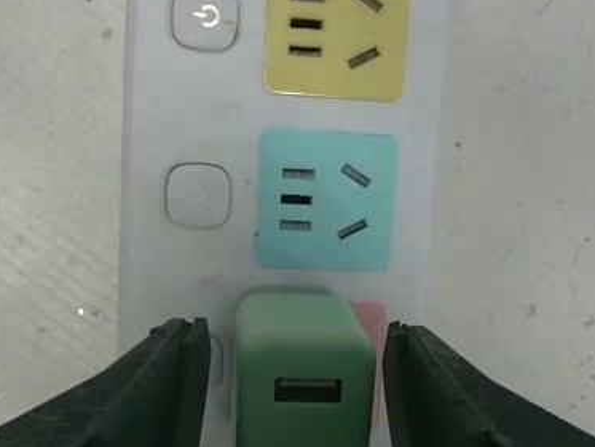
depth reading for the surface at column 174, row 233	0.18 metres
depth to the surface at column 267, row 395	0.13 metres
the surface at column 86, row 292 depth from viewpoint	0.20 metres
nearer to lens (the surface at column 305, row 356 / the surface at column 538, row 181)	The surface at column 305, row 356
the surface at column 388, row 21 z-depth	0.17 metres
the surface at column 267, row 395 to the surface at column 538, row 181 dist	0.12 metres
